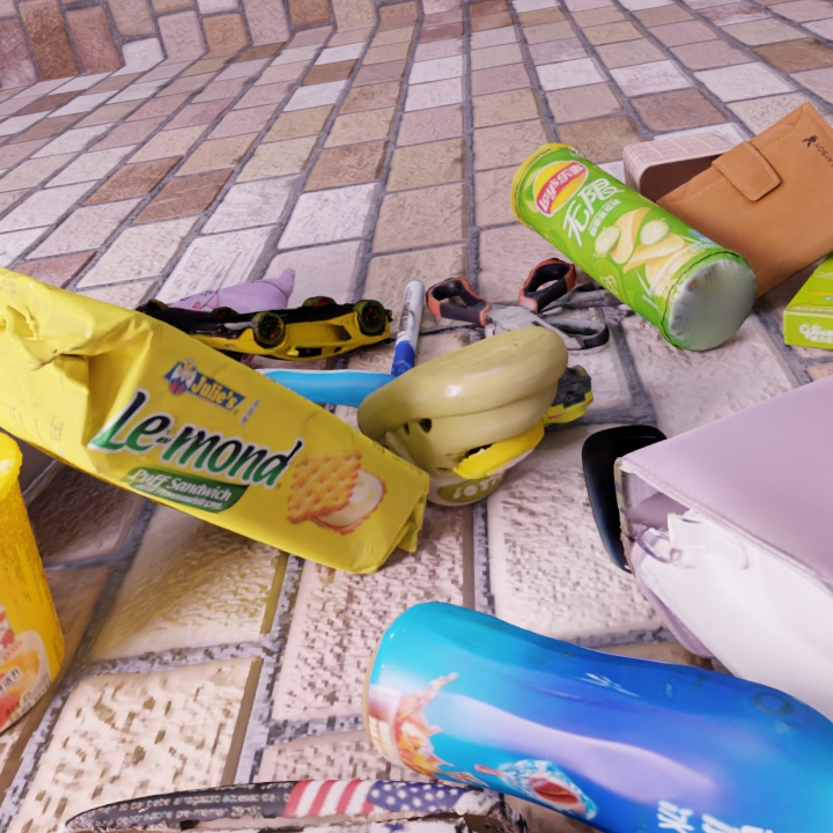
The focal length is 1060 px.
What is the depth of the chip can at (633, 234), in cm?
74.9
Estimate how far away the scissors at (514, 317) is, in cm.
78.7
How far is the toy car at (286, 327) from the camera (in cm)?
74.5
